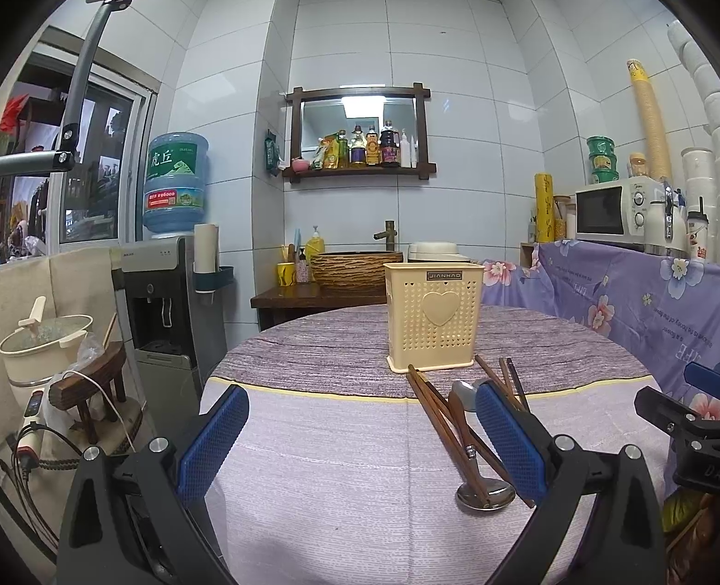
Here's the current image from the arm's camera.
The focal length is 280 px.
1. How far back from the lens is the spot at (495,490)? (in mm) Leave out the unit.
159
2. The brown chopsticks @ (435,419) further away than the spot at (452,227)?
no
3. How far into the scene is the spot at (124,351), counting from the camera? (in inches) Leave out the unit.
17.3
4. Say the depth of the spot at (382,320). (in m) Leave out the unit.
0.671
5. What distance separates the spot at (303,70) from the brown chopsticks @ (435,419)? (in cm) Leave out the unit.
180.6
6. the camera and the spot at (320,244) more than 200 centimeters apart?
no
